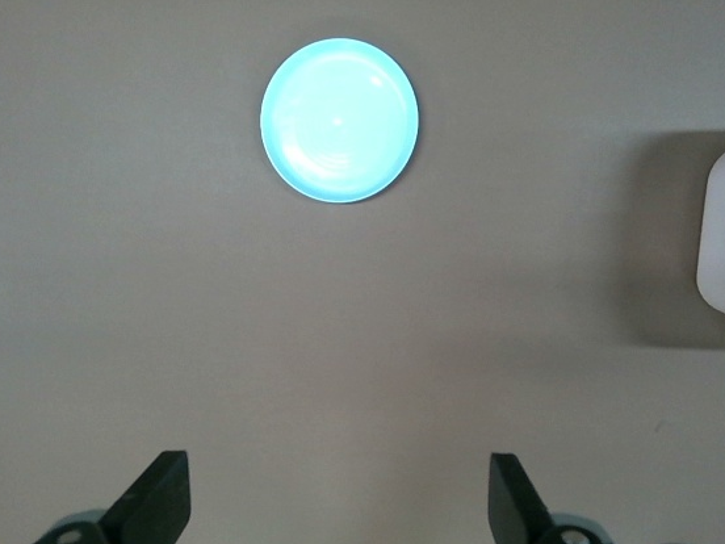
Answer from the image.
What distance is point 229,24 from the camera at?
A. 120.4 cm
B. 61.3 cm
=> B
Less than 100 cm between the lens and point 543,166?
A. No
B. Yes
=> B
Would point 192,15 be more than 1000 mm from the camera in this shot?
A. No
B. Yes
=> A
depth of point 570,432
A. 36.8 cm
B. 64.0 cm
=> B
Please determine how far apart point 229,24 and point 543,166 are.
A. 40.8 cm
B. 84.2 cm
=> A
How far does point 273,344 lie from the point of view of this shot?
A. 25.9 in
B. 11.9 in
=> A
